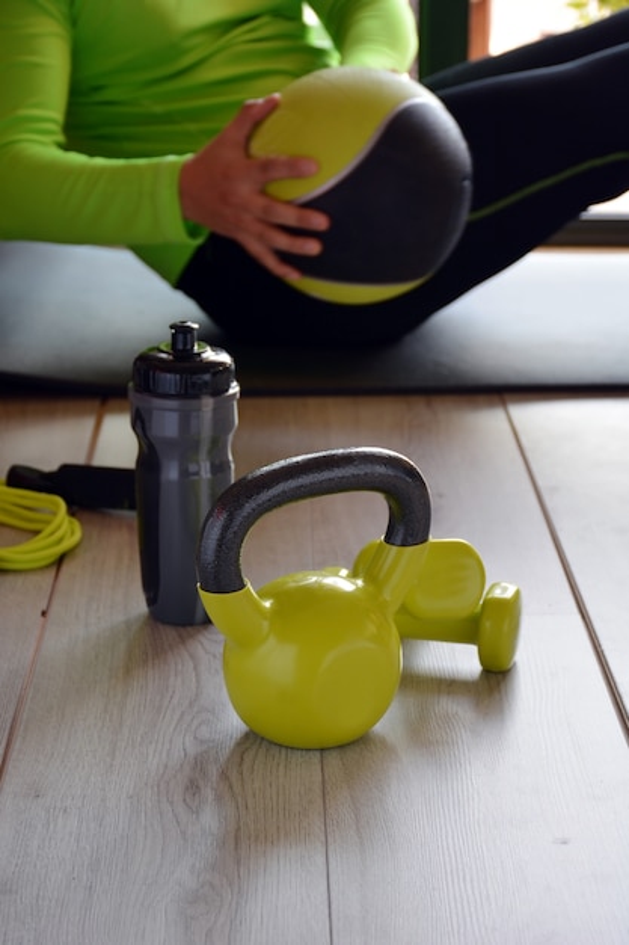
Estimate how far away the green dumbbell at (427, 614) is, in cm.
167.2
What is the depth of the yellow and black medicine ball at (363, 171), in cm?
200.5
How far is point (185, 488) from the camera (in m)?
1.72
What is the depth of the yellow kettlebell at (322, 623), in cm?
154.4
